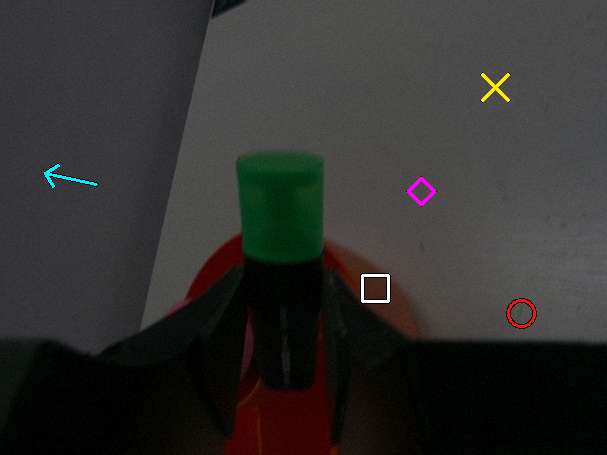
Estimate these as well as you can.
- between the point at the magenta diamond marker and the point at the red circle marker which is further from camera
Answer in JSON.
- {"result": "point at the magenta diamond marker"}
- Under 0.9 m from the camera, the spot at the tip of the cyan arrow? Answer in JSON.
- {"result": true}
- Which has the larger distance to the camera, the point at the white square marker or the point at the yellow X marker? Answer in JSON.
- {"result": "point at the yellow X marker"}
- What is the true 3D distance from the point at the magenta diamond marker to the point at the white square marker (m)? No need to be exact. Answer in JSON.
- {"result_m": 0.10}
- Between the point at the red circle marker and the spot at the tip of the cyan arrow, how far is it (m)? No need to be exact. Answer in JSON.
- {"result_m": 0.46}
